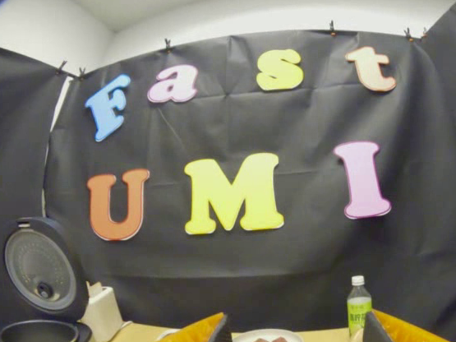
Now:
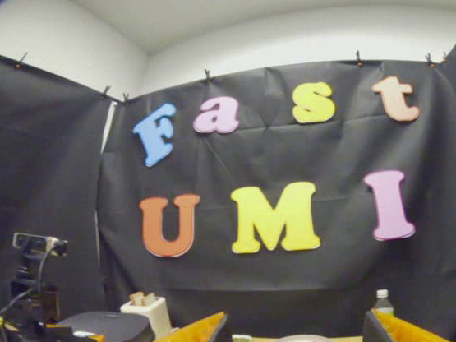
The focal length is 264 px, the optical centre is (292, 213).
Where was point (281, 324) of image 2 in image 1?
[241, 315]
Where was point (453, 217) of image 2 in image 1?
[432, 195]
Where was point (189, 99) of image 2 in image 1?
[146, 69]
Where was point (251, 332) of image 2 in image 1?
hidden
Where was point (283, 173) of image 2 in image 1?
[242, 143]
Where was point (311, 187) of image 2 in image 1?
[274, 158]
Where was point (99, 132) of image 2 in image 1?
[50, 109]
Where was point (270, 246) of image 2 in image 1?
[228, 225]
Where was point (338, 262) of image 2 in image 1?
[304, 244]
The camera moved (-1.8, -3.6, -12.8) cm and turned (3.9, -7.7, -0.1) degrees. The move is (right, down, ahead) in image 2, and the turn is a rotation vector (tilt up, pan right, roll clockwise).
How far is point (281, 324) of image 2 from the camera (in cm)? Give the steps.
Same point in image 1: (241, 315)
Lens distortion: too large to triangulate
Depth by eye ≈ 99.7 cm
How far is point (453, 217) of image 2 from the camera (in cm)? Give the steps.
Same point in image 1: (432, 195)
Lens distortion: too large to triangulate
Depth by eye ≈ 95.2 cm
